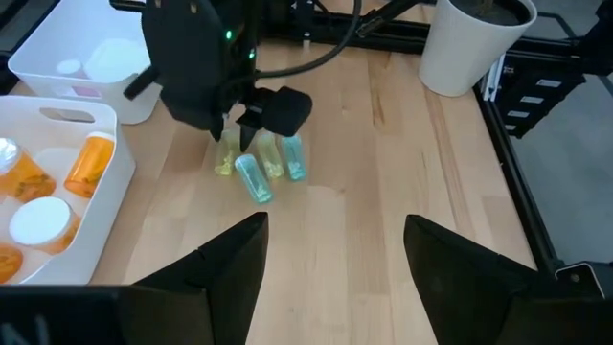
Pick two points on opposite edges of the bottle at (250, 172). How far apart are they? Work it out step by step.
Physical span ≈ 6.5 cm
Edge pixels: (241, 155), (265, 201)
Span in pixels = sqrt((265 - 241)^2 + (201 - 155)^2) = 52 px
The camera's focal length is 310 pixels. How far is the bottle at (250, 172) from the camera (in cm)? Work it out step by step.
Distance from the camera = focal length * physical span / span in pixels = 310 * 6.5 / 52 = 38.8 cm
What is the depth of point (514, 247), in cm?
38.5
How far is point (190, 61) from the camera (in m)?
0.243
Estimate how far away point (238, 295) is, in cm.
7.8
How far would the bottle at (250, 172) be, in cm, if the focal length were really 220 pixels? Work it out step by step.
Distance from the camera = focal length * physical span / span in pixels = 220 * 6.5 / 52 = 27.5 cm
